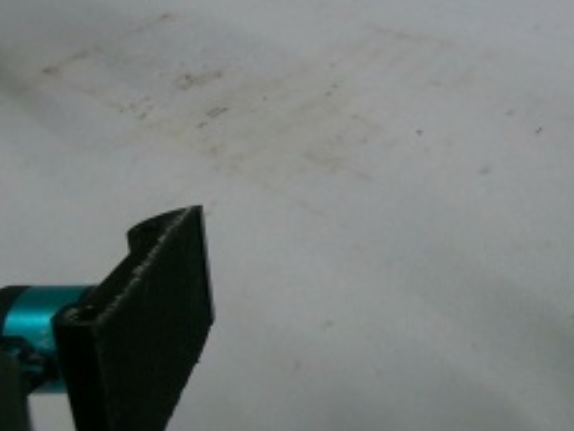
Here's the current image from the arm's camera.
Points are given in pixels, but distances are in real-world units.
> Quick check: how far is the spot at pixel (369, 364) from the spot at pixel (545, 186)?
Roughly 9 cm
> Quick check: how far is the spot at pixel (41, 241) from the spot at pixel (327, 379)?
Roughly 10 cm
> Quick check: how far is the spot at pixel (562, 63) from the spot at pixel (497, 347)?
Roughly 15 cm
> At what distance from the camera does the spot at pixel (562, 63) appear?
Roughly 23 cm
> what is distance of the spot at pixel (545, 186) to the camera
Roughly 17 cm
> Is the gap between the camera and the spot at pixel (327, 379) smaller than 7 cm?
No
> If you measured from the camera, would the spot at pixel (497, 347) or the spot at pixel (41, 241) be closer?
The spot at pixel (497, 347)
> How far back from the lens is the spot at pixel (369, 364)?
Roughly 14 cm
